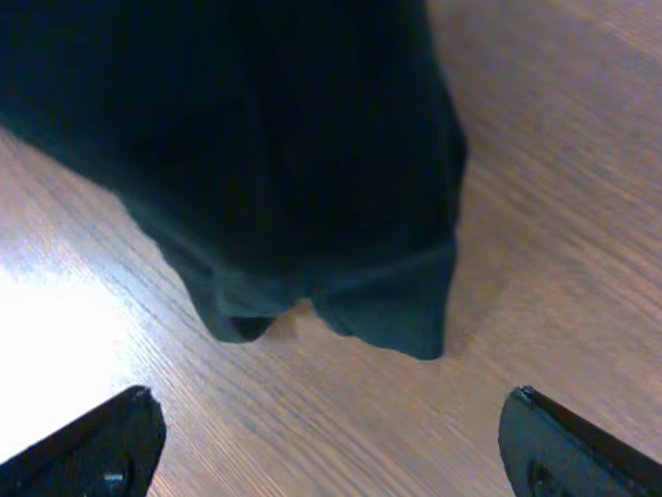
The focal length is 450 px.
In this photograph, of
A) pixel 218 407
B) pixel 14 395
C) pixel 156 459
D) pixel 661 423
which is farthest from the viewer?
pixel 14 395

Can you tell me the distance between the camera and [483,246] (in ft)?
0.733

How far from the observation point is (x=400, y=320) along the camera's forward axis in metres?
0.219

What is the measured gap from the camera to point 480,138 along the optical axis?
0.233 meters

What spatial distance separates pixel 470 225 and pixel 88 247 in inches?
8.93

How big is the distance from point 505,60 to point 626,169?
0.083 m

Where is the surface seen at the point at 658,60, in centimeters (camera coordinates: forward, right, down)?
(22.0, 16.2, -9.3)

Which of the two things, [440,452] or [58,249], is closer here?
[440,452]

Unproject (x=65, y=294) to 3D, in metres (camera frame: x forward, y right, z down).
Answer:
(0.274, -0.164, 0.028)

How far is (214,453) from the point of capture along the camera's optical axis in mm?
235

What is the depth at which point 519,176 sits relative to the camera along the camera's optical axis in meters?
0.225

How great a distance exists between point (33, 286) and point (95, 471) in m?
0.257

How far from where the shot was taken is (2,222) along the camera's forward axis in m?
0.295

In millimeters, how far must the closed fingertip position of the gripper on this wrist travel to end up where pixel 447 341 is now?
138

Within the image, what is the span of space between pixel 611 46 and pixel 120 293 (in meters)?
0.300

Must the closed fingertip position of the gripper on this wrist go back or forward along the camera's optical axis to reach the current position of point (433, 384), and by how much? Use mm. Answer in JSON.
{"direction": "forward", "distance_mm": 122}

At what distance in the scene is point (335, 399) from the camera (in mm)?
226

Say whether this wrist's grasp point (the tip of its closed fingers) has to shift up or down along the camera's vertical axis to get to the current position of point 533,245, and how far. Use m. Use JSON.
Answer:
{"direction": "up", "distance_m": 0.036}

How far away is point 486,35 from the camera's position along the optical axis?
0.794 ft

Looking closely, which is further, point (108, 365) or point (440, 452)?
point (108, 365)

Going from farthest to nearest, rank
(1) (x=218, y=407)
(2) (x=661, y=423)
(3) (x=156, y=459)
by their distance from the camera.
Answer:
(1) (x=218, y=407)
(2) (x=661, y=423)
(3) (x=156, y=459)

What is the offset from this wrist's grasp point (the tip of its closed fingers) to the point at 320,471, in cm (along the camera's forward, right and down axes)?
(12.7, -0.4, 7.6)

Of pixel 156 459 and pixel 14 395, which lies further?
pixel 14 395

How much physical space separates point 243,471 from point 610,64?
28.0 centimetres

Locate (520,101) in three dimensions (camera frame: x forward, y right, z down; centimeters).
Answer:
(23.2, 9.9, -7.6)

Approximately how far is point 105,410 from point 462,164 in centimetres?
20.2

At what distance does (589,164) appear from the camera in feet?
0.716
